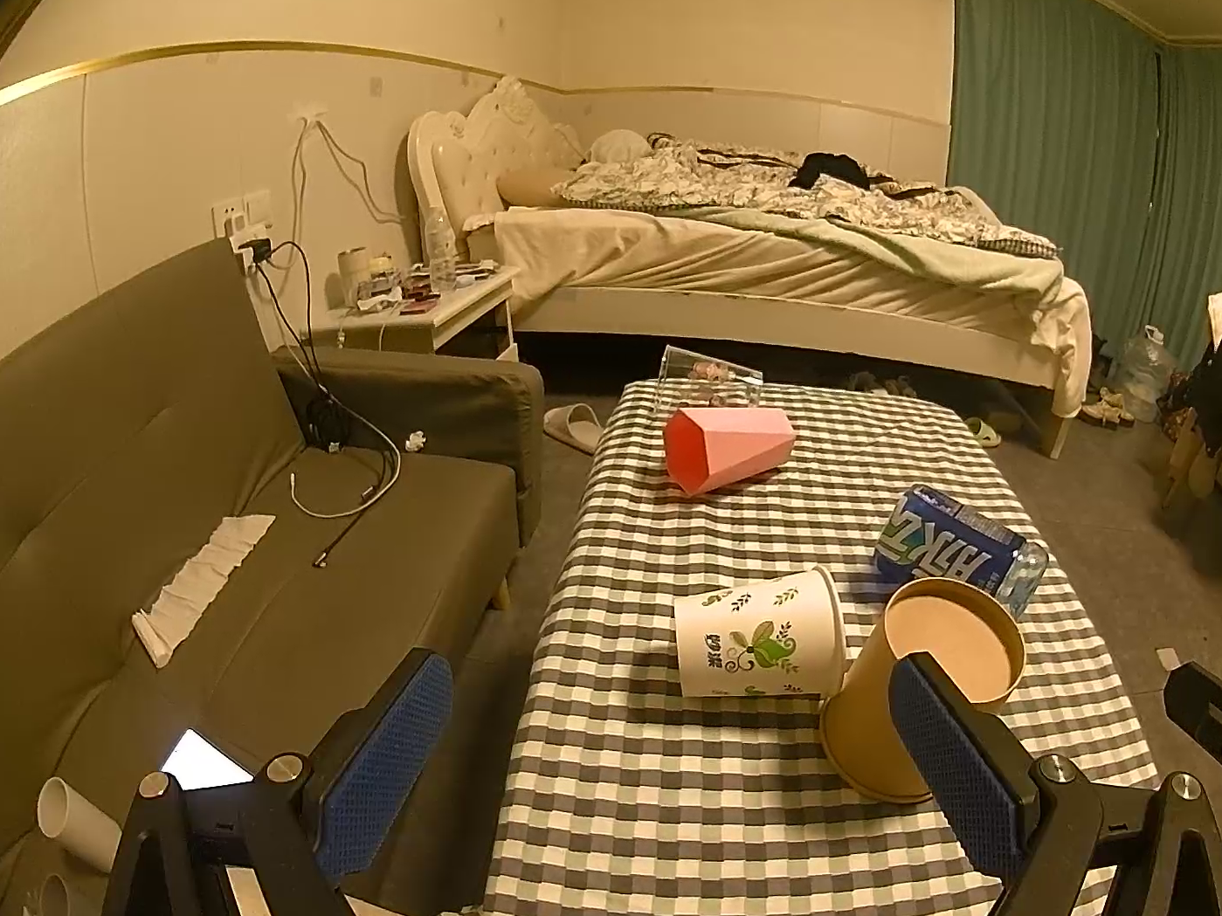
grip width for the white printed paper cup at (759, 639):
0.08 meters.
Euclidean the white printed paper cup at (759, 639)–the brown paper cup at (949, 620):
0.09 meters.
